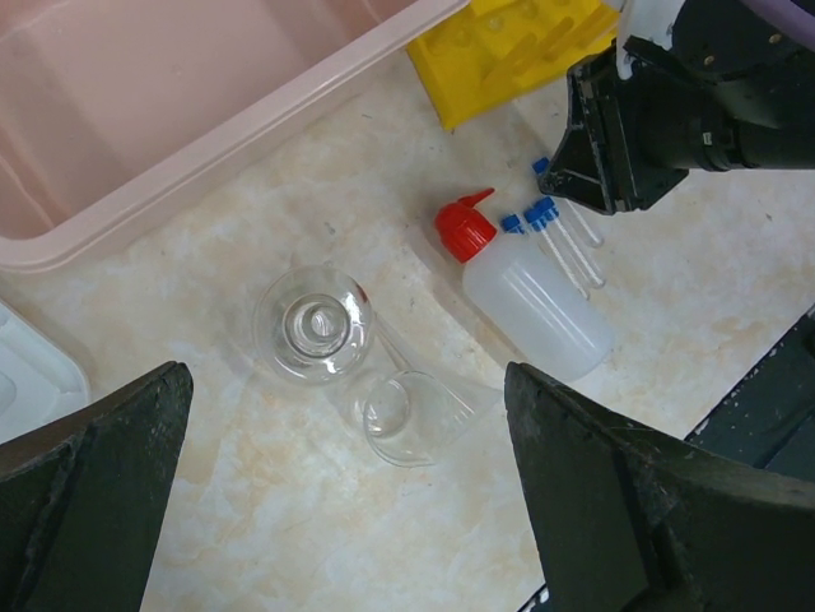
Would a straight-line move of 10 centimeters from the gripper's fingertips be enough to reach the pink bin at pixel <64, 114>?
No.

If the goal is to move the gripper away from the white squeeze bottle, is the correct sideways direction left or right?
left

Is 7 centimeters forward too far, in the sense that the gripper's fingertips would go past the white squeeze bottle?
No.

